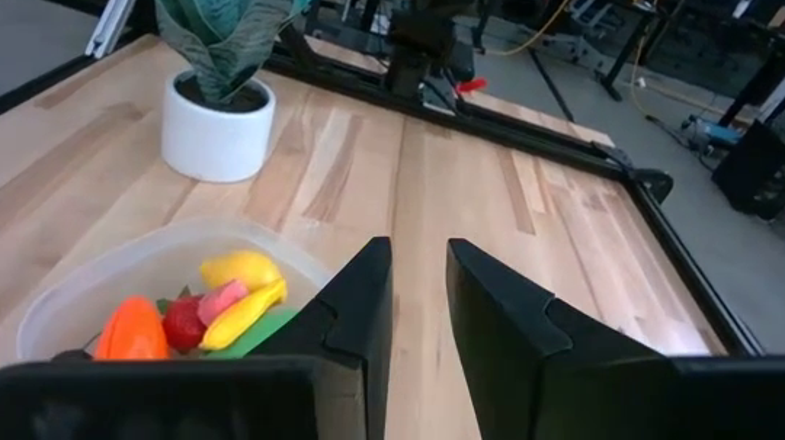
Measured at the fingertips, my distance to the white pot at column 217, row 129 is 34 centimetres.
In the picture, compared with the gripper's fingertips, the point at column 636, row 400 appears lower.
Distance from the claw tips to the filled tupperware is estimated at 24 centimetres.
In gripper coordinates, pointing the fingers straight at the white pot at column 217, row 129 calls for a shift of 16 centimetres left and 5 centimetres down.
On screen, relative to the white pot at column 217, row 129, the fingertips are lower.
